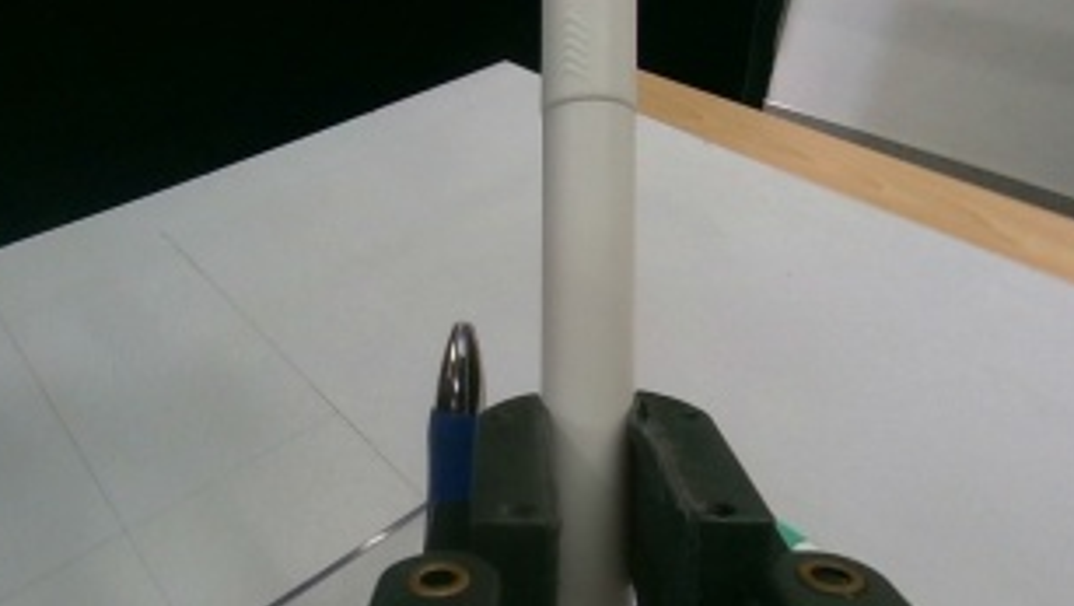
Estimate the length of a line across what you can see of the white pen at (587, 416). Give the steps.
Physical span ~ 1.0 cm
Opposite edges: (550, 416), (624, 417)
Apparent span = sqrt((624 - 550)**2 + (417 - 416)**2) = 74 px
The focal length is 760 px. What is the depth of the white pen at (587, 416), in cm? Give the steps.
Depth = focal length * physical span / apparent span = 760 * 1.0 / 74 = 10.3 cm
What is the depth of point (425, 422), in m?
0.313
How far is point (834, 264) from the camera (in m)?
0.374
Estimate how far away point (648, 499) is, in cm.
9.2
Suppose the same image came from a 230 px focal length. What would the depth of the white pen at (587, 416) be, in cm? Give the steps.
Depth = focal length * physical span / apparent span = 230 * 1.0 / 74 = 3.1 cm
